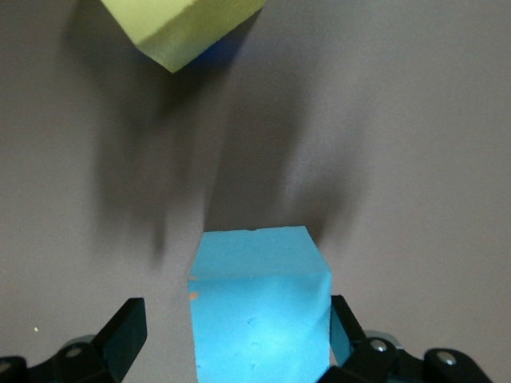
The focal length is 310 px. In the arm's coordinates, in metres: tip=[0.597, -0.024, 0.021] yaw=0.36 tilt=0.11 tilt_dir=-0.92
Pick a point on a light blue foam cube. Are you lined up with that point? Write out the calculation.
Light blue foam cube: pixel (260, 307)
Where the gripper would land: (237, 305)
Gap right in the image ≈ 0.011 m
Gap up in the image ≈ 0.019 m
Image right, in the arm's axes = (cos(yaw), sin(yaw)) = (cos(0.36), sin(0.36)) = (0.936, 0.352)
Image up, in the arm's axes = (-sin(yaw), cos(yaw)) = (-0.352, 0.936)
Move = gap right · image right + gap up · image up = 0.011 · (0.936, 0.352) + 0.019 · (-0.352, 0.936) = (0.004, 0.022) m
Target = tip + move = (0.597, -0.024) + (0.004, 0.022) = (0.601, -0.002) m
Length of the move = √(0.004² + 0.022²) = 0.022 m
Lined up (within 0.02 m)? 0.022 ≥ 0.02, so no
